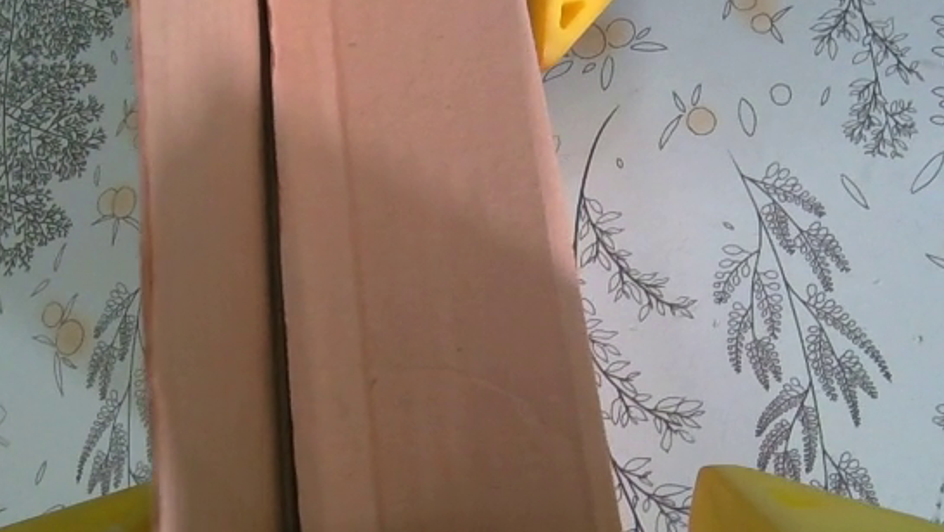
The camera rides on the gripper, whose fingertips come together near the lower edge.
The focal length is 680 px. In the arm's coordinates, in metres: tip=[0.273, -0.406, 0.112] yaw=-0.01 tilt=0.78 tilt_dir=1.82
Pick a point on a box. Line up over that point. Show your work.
Box: pixel (380, 279)
Going straight down, the gripper lands at: (448, 508)
Offset right in the picture ≈ -0.002 m
Offset up in the picture ≈ 0.027 m
Picture right, in the arm's axes = (cos(yaw), sin(yaw)) = (cos(-0.01), sin(-0.01)) = (1.000, -0.010)
Picture up, in the arm's axes = (-sin(yaw), cos(yaw)) = (0.010, 1.000)
Move = offset right × picture right + offset up × picture up = -0.002 × (1.000, -0.010) + 0.027 × (0.010, 1.000) = (-0.002, 0.027) m
New position = tip + move = (0.273, -0.406) + (-0.002, 0.027) = (0.271, -0.379) m
Length of the move = √((-0.002)² + 0.027²) = 0.027 m
Lined up to begin with (within 0.02 m)? 0.027 ≥ 0.02, so no
